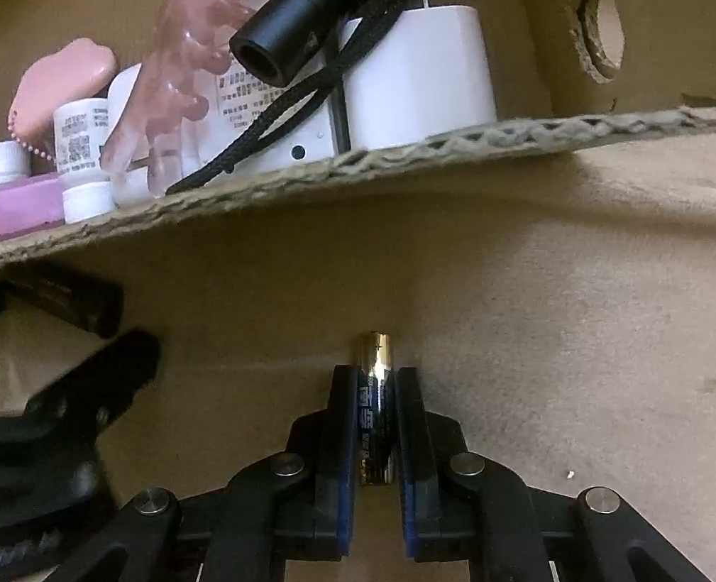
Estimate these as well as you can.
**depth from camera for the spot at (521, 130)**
I'd say 1.4 in.

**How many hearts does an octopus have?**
An octopus has three hearts.

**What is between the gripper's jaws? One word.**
Battery

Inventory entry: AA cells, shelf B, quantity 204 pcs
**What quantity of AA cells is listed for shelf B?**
The entry lists 204 pcs of AA cells.

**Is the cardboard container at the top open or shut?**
Open at the top

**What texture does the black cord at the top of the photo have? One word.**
Braided

